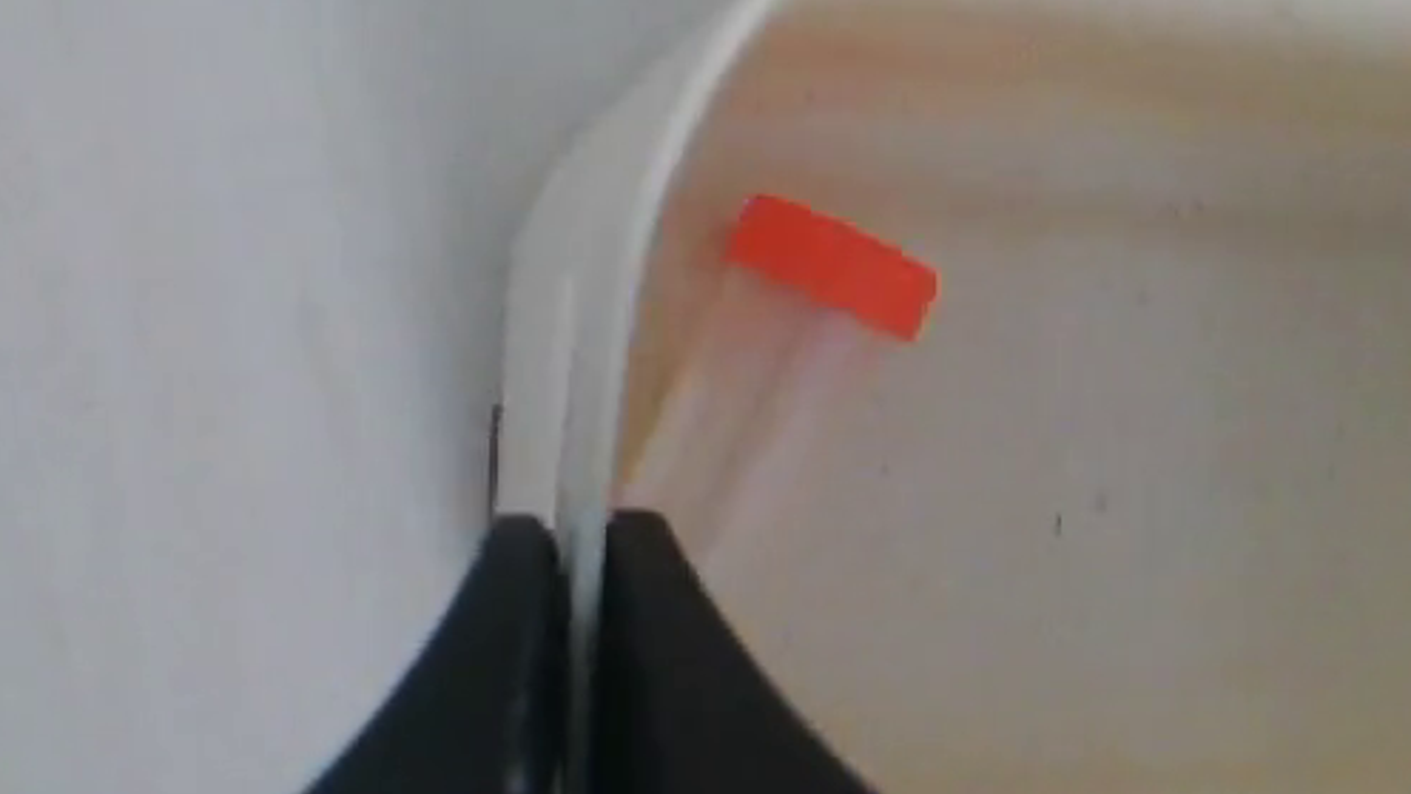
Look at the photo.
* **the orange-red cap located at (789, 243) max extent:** 3.3 cm
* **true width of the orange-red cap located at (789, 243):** 1.3 cm
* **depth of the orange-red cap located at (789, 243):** 22.2 cm
